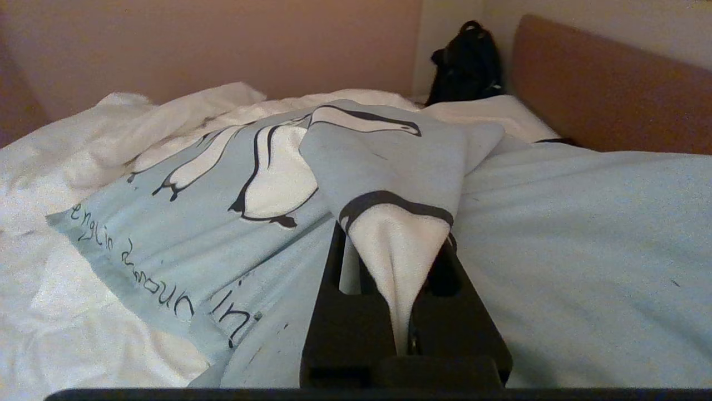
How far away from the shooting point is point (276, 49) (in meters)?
2.048

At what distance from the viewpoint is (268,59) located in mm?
2075

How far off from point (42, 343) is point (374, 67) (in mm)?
1904

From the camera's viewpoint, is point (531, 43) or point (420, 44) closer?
point (531, 43)

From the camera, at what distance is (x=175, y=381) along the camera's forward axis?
0.708m

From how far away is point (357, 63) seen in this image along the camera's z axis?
6.917 feet

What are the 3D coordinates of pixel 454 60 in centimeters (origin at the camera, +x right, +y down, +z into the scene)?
(46.9, -68.1, 172.2)

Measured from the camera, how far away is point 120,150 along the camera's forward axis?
3.968 ft

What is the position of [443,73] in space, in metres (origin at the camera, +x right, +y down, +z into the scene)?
(0.433, -0.644, 1.800)

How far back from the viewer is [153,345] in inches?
31.27

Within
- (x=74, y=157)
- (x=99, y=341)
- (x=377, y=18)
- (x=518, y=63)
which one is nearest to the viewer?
(x=99, y=341)

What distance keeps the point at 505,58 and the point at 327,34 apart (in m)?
0.957

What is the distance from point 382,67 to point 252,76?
2.539 feet

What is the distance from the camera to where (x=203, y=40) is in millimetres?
2004

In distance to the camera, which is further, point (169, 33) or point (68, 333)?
point (169, 33)

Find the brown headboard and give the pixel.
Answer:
(612,94)

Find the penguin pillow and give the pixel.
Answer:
(400, 167)

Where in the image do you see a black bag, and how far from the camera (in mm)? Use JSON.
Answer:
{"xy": [468, 60], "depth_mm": 1691}

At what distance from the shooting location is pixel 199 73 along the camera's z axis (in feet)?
6.919

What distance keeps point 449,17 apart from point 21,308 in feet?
6.877
